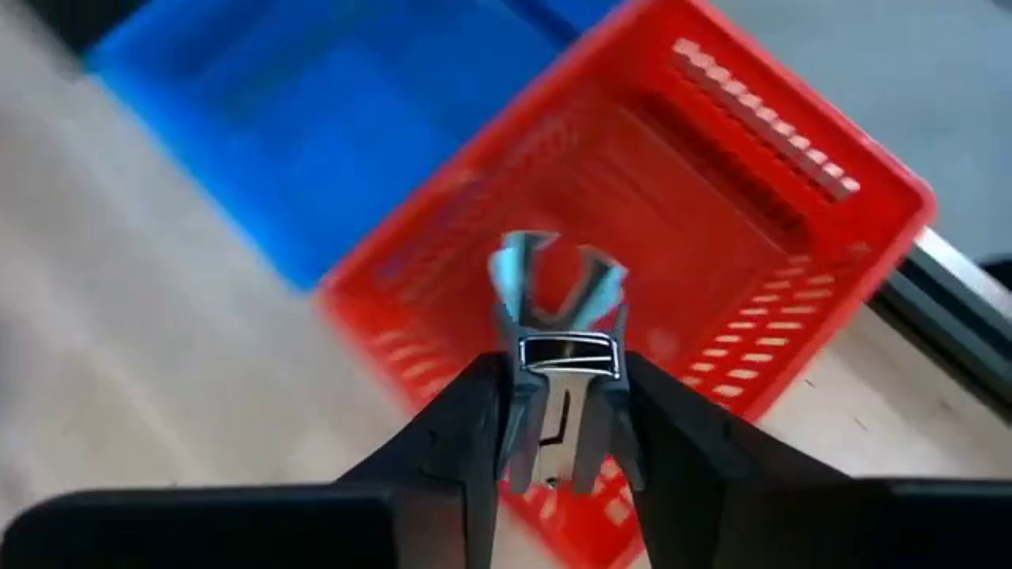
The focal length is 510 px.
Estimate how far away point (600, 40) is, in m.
0.155
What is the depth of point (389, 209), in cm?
20.4
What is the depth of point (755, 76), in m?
0.161
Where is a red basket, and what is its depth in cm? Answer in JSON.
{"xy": [666, 152], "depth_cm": 20.4}
